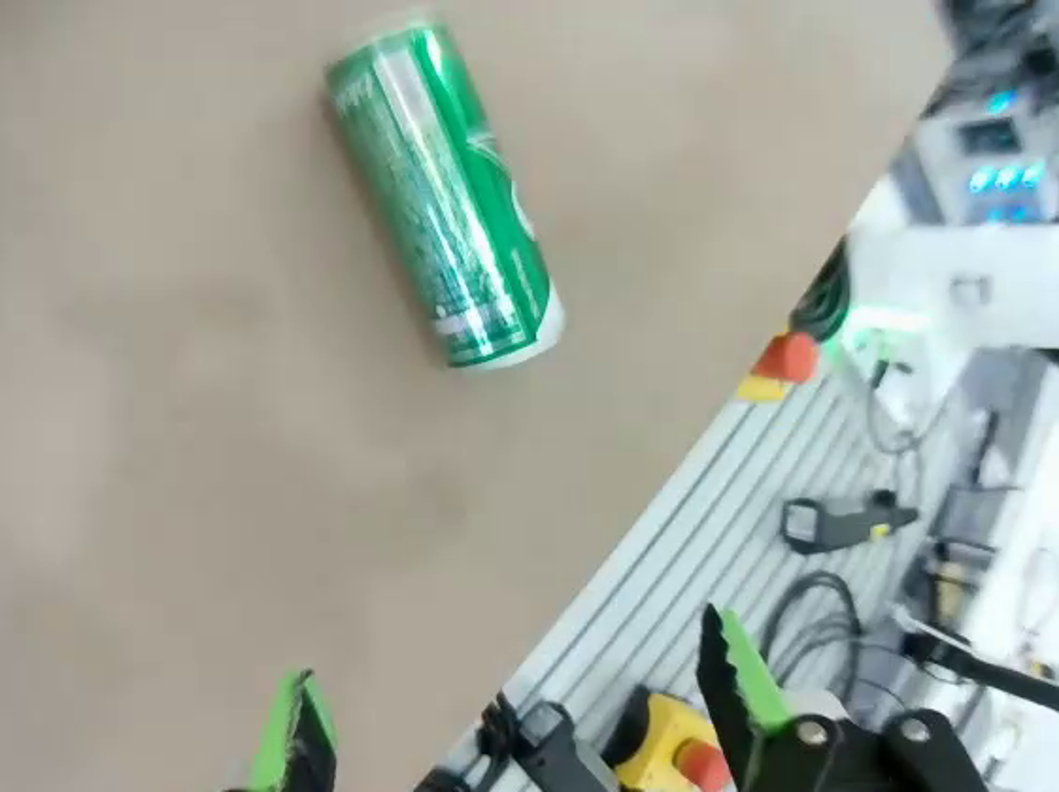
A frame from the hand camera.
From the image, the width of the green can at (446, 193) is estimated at 51 millimetres.
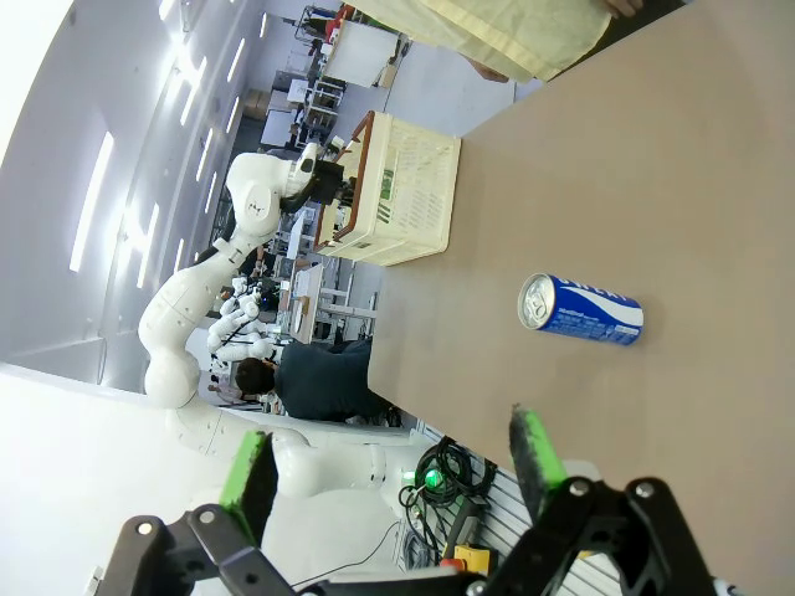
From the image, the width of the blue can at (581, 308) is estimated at 50 millimetres.
